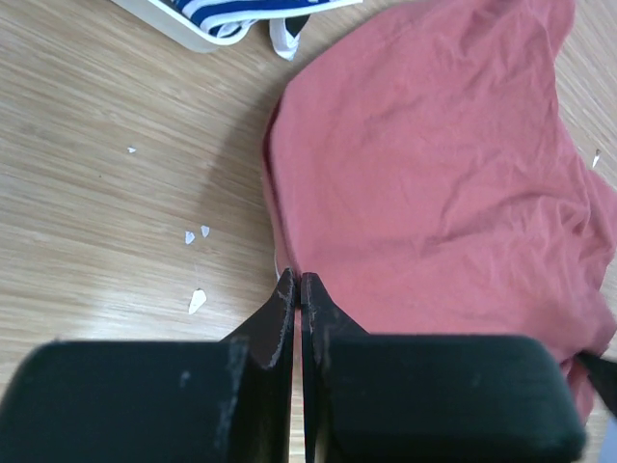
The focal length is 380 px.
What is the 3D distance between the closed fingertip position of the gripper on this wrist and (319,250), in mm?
117

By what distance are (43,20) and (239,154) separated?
117 millimetres

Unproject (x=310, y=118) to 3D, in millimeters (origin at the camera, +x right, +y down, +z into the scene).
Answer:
(1, -77, 254)

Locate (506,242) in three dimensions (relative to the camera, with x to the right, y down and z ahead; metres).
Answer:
(0.195, 0.009, 0.373)

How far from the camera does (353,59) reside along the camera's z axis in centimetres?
26.7

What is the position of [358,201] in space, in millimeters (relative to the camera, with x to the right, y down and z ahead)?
(36, -24, 283)

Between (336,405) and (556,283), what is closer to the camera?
(336,405)

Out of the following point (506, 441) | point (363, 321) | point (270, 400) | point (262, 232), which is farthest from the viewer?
point (363, 321)

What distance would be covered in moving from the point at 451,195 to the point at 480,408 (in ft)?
1.064

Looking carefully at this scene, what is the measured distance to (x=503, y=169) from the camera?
36.3cm

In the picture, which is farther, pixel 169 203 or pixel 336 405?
pixel 169 203

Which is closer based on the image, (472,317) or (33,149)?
(33,149)

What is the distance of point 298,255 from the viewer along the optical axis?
252mm

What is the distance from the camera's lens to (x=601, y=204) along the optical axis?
45.5 centimetres

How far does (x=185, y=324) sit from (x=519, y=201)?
0.336 metres

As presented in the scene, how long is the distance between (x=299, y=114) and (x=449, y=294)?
0.211 meters

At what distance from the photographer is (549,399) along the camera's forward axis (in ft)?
0.102

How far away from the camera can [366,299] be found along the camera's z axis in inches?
11.58

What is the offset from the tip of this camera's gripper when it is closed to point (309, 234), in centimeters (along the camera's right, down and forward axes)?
(0.4, -1.7, 11.0)

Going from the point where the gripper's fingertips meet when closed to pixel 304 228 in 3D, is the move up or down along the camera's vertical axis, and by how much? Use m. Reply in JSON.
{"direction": "up", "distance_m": 0.022}

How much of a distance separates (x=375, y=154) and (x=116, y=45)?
0.593ft

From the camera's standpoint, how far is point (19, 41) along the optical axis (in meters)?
0.180

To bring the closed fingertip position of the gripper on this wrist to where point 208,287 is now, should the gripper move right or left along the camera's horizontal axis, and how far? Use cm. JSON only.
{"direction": "left", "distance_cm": 6.1}

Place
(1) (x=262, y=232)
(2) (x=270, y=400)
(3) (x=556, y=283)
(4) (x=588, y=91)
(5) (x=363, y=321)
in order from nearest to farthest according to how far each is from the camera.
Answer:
(2) (x=270, y=400), (1) (x=262, y=232), (5) (x=363, y=321), (3) (x=556, y=283), (4) (x=588, y=91)

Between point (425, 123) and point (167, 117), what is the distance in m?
0.200

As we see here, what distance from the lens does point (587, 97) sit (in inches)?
18.28

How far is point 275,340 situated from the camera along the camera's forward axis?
8.0 cm
